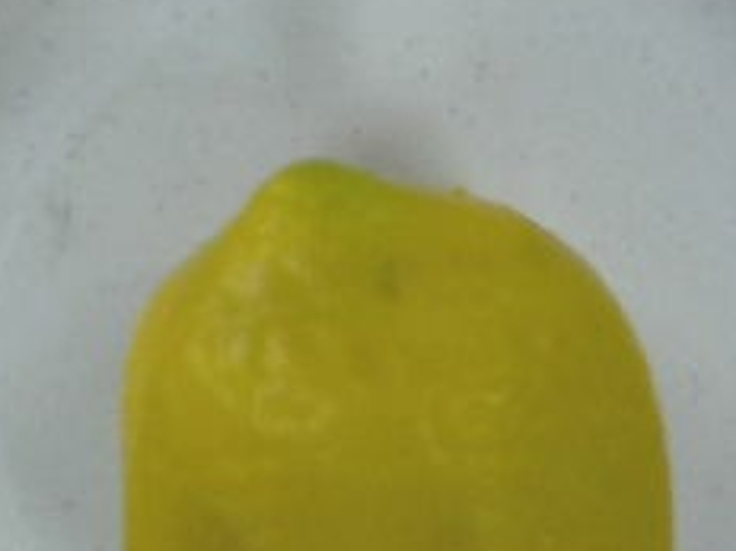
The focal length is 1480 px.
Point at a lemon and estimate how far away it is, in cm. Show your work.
Position in the image: (399, 492)
Endpoints: (125, 517), (667, 517)
Size in pixels = 667 - 125 = 542 px
True size ≈ 5.6 cm
Distance from the camera = focal length × true size / size in pixels = 1480 × 5.6 / 542 = 15.3 cm
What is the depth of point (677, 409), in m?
0.203
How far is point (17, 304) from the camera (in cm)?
20.1
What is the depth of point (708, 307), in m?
0.200
